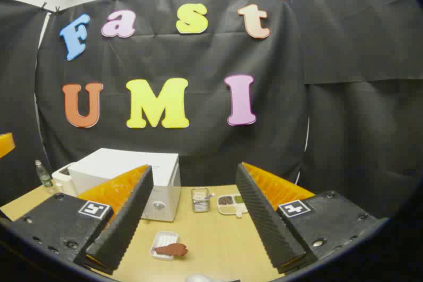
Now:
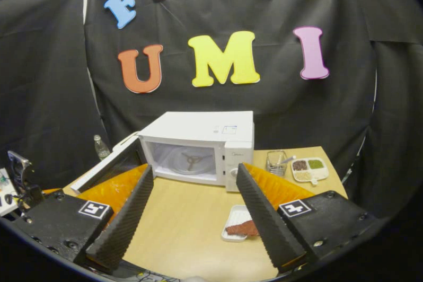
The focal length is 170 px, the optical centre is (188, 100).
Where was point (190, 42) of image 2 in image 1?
[128, 84]
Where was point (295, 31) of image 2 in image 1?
[226, 79]
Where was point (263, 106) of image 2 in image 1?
[190, 149]
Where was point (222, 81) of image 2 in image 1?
[154, 124]
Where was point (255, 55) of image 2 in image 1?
[186, 102]
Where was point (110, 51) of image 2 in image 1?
[57, 81]
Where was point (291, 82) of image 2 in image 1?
[218, 128]
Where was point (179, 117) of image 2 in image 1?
[113, 153]
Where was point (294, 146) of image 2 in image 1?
[218, 184]
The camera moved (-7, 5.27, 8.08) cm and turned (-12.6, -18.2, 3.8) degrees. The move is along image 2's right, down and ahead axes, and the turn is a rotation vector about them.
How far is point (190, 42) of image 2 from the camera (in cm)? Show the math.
Same point in image 1: (128, 84)
Lens distortion: too large to triangulate
Depth by eye ~ 88.0 cm
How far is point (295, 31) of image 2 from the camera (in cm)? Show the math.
Same point in image 1: (226, 79)
Lens distortion: too large to triangulate
Depth by eye ~ 65.8 cm
